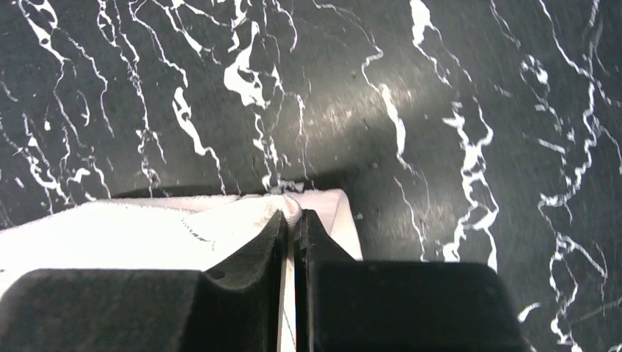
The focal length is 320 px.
1. Is the spot at pixel (332, 155) out past 50 cm from the camera? Yes or no?
No.
2. So how far away from us is the spot at pixel (553, 112) in this picture? I need it in centimeters. Number only.
20.0
3. What's the depth to the spot at pixel (191, 175)? I need it in centimeters. Number only.
24.5
4. Measure the spot at pixel (226, 30) to the spot at pixel (474, 234), straight line. I need it in centimeters. Number only.
22.6
5. Is the spot at pixel (474, 234) in excess of 10 cm from the lens? Yes or no?
Yes.
6. How far off is the spot at pixel (553, 112) from the spot at pixel (293, 172)? I need it in centimeters. Number only.
17.5
7. For this image, determine the depth of the spot at pixel (592, 192). I need it in centimeters. Number only.
20.4
8. I want to know how far the spot at pixel (293, 172) is from the camera. I need it in centimeters. Number only.
23.3
